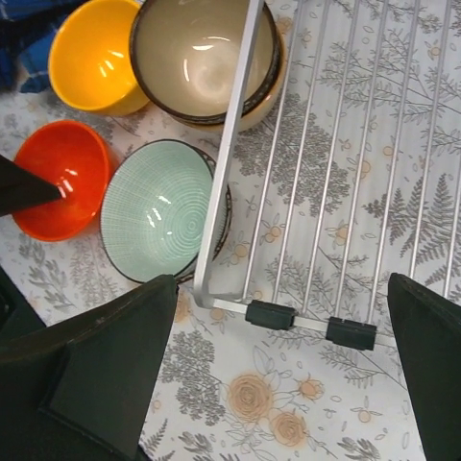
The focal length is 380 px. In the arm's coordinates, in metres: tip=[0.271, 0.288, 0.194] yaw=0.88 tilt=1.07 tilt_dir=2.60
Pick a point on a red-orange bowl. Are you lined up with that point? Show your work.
Red-orange bowl: pixel (65, 153)
Spot straight below the gripper: (336, 293)
Offset right in the image ≈ -0.254 m
Offset up in the image ≈ 0.133 m
Image right, in the arm's axes = (cos(yaw), sin(yaw)) = (cos(0.88), sin(0.88)) = (0.637, 0.771)
Image up, in the arm's axes = (-sin(yaw), cos(yaw)) = (-0.771, 0.637)
Move = offset right × image right + offset up × image up = -0.254 × (0.637, 0.771) + 0.133 × (-0.771, 0.637) = (-0.264, -0.111) m
New position = tip + move = (0.271, 0.288) + (-0.264, -0.111) = (0.007, 0.177) m
Distance to move = √((-0.264)² + (-0.111)²) = 0.286 m
Lined up (within 0.02 m)? 0.286 ≥ 0.02, so no
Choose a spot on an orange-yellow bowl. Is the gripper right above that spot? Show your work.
Orange-yellow bowl: pixel (90, 71)
Spot straight below the gripper: (336, 293)
Offset right in the image ≈ -0.234 m
Offset up in the image ≈ 0.218 m
Image right, in the arm's axes = (cos(yaw), sin(yaw)) = (cos(0.88), sin(0.88)) = (0.637, 0.771)
Image up, in the arm's axes = (-sin(yaw), cos(yaw)) = (-0.771, 0.637)
Move = offset right × image right + offset up × image up = -0.234 × (0.637, 0.771) + 0.218 × (-0.771, 0.637) = (-0.317, -0.042) m
New position = tip + move = (0.271, 0.288) + (-0.317, -0.042) = (-0.046, 0.246) m
Distance to move = √((-0.317)² + (-0.042)²) = 0.320 m
Lined up (within 0.02 m)? 0.320 ≥ 0.02, so no
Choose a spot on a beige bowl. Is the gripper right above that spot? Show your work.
Beige bowl: pixel (184, 40)
Spot straight below the gripper: (336, 293)
Offset right in the image ≈ -0.113 m
Offset up in the image ≈ 0.206 m
Image right, in the arm's axes = (cos(yaw), sin(yaw)) = (cos(0.88), sin(0.88)) = (0.637, 0.771)
Image up, in the arm's axes = (-sin(yaw), cos(yaw)) = (-0.771, 0.637)
Move = offset right × image right + offset up × image up = -0.113 × (0.637, 0.771) + 0.206 × (-0.771, 0.637) = (-0.231, 0.044) m
New position = tip + move = (0.271, 0.288) + (-0.231, 0.044) = (0.040, 0.332) m
Distance to move = √((-0.231)² + 0.044²) = 0.235 m
Lined up (within 0.02 m)? 0.235 ≥ 0.02, so no
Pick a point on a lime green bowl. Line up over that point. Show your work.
Lime green bowl: pixel (157, 196)
Spot straight below the gripper: (336, 293)
Offset right in the image ≈ -0.146 m
Offset up in the image ≈ 0.081 m
Image right, in the arm's axes = (cos(yaw), sin(yaw)) = (cos(0.88), sin(0.88)) = (0.637, 0.771)
Image up, in the arm's axes = (-sin(yaw), cos(yaw)) = (-0.771, 0.637)
Move = offset right × image right + offset up × image up = -0.146 × (0.637, 0.771) + 0.081 × (-0.771, 0.637) = (-0.155, -0.061) m
New position = tip + move = (0.271, 0.288) + (-0.155, -0.061) = (0.116, 0.227) m
Distance to move = √((-0.155)² + (-0.061)²) = 0.167 m
Lined up to begin with (within 0.02 m)? 0.167 ≥ 0.02, so no
